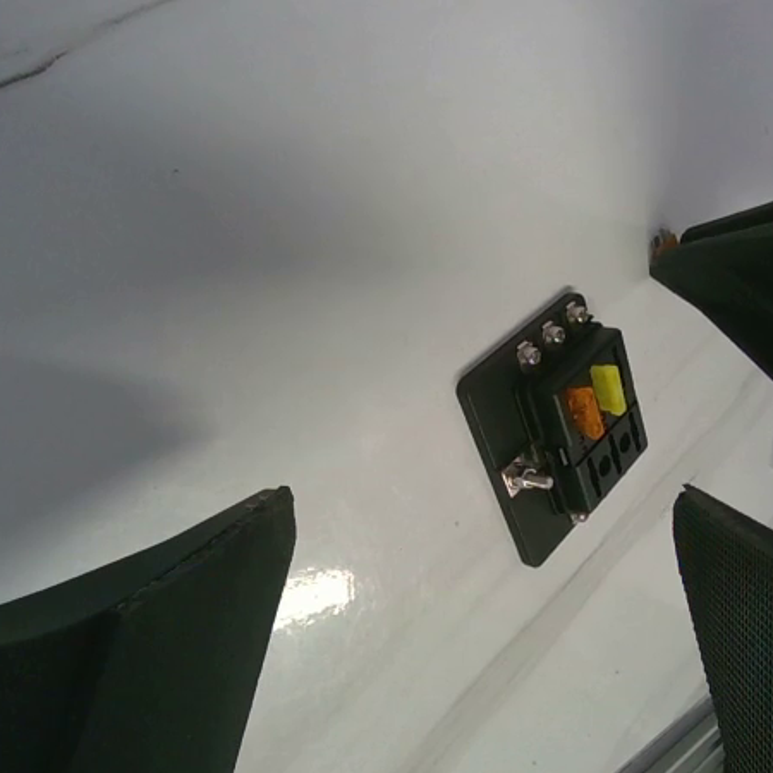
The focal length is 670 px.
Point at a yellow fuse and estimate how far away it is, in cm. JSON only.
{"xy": [607, 377], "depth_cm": 23.8}
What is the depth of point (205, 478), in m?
0.167
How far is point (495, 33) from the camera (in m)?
0.216
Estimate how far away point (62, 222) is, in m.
0.138
